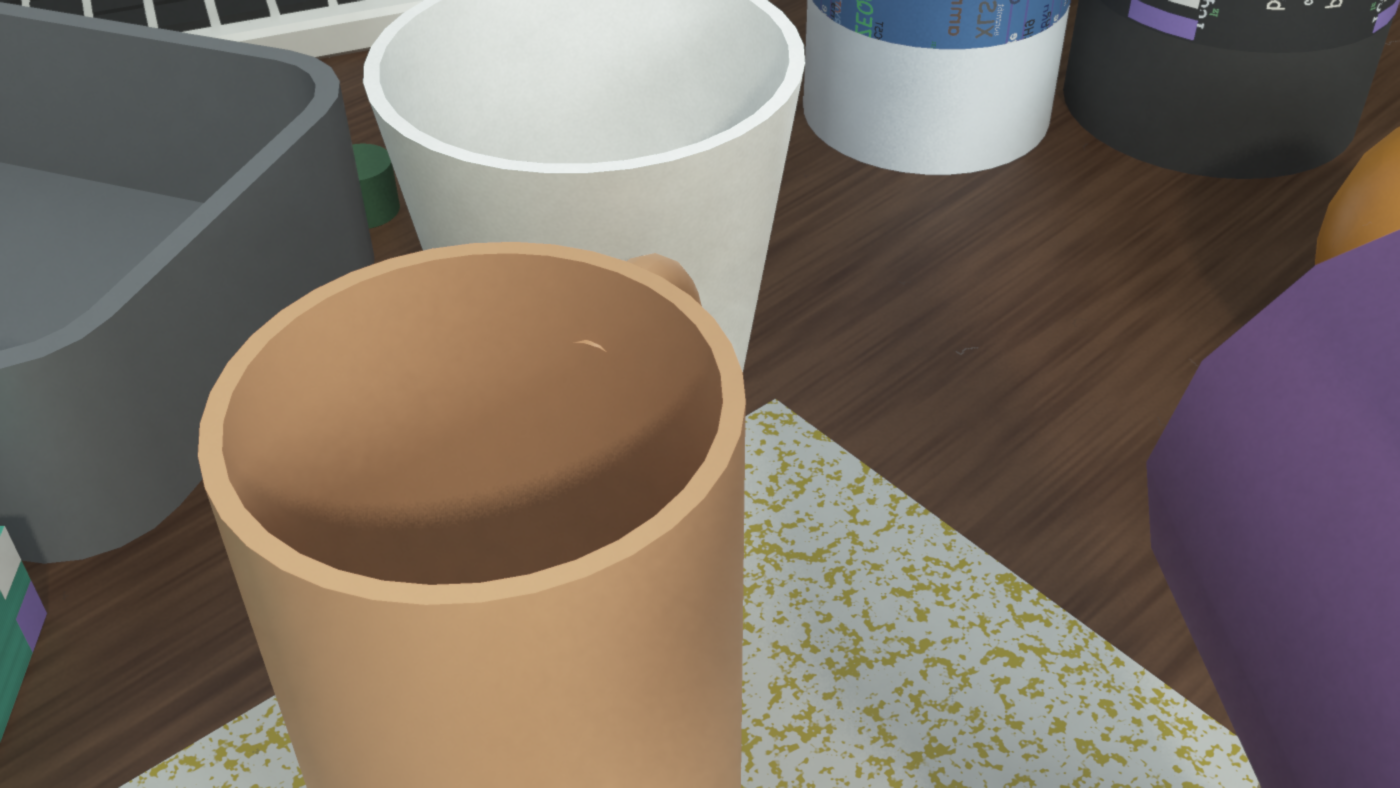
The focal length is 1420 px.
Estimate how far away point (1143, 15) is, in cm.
39.5
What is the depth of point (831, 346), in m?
0.356
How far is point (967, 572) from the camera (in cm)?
29.9
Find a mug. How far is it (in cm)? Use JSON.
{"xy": [486, 479], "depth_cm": 24.6}
